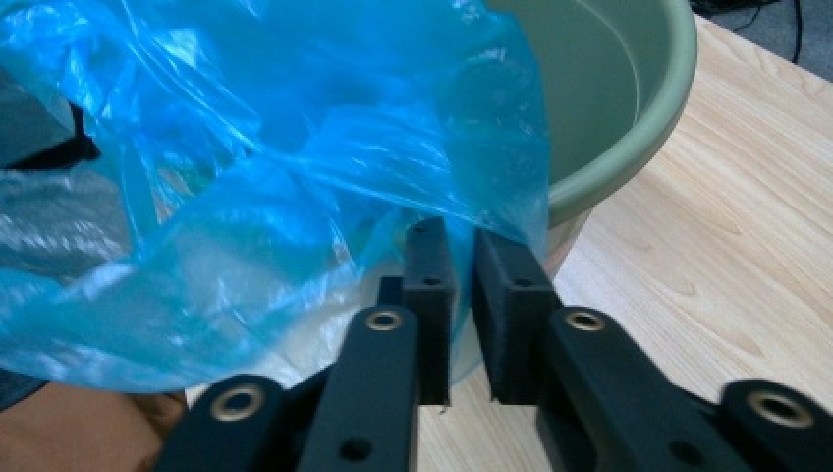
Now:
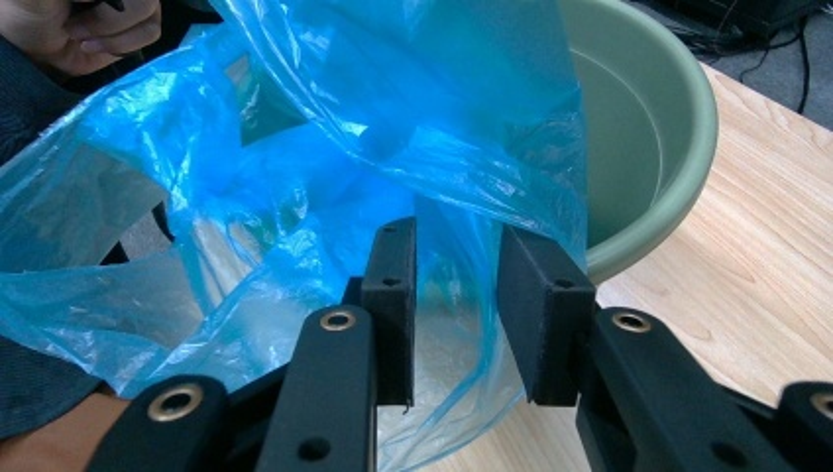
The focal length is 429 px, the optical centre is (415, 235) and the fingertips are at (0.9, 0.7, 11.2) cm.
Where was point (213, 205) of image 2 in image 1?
[141, 142]
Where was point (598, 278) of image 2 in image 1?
[563, 217]
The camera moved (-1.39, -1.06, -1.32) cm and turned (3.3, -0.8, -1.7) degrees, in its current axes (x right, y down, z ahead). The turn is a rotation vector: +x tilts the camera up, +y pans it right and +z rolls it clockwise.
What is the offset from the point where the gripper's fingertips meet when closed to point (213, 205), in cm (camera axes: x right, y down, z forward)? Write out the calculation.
Match in image 1: (141, 142)
Lens distortion: small
With the camera's turn undone = (141, 142) rotated by (-3.3, 0.8, 1.7) degrees = (155, 160)
Parallax in x = 155 - 213 = -58 px
Pixels from centre = 155 - 415 = -260 px
Depth = (focal length * move right - pixels from centre * move ahead) / parallax = (429 * (-1.39) - (-260) * (-1.32)) / (-58) = (-596.31 - 343.2) / (-58) = -939.51 / (-58) = 16.2 cm
Right of the camera = (x - centre x) * depth / focal length = (213 - 415) * 16.2 / 429 = -7.6 cm
Down from the camera = (y - centre y) * depth / focal length = (205 - 235) * 16.2 / 429 = -1.1 cm
From the fingertips = (right, down, depth) - fingertips = (-7.6, -1.1, 16.2) - (0.9, 0.7, 11.2) = (-8.5, -1.8, 5.0) cm
Between the fingers? no
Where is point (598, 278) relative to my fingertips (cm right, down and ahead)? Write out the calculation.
Match in image 1: (563, 217)
Lens distortion: small
With the camera's turn undone = (563, 217) rotated by (-3.3, 0.8, 1.7) degrees = (570, 246)
Parallax in y = 246 - 278 = -32 px
Pixels from centre = 246 - 235 = 11 px
Depth = (focal length * move down - pixels from centre * move ahead) / parallax = (429 * (-1.06) - 11 * (-1.32)) / (-32) = (-454.74 - (-14.52)) / (-32) = -440.22 / (-32) = 13.8 cm
Right of the camera = (x - centre x) * depth / focal length = (598 - 415) * 13.8 / 429 = 5.9 cm
Down from the camera = (y - centre y) * depth / focal length = (278 - 235) * 13.8 / 429 = 1.4 cm
From the fingertips = (right, down, depth) - fingertips = (5.9, 1.4, 13.8) - (0.9, 0.7, 11.2) = (5.0, 0.7, 2.6) cm
Between the fingers? no
